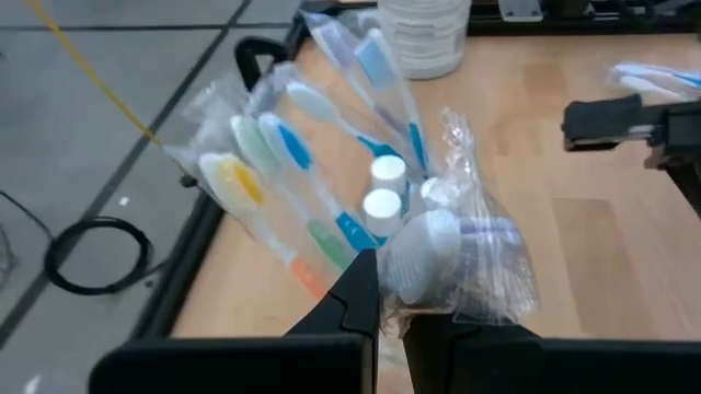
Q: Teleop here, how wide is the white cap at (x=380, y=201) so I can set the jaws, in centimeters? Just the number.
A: 2.1
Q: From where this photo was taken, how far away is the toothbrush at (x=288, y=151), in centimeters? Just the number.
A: 15.3
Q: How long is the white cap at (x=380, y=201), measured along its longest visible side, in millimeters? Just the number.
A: 29
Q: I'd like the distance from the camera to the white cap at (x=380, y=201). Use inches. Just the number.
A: 8.4
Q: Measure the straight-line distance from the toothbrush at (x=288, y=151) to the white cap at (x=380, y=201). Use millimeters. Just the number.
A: 77
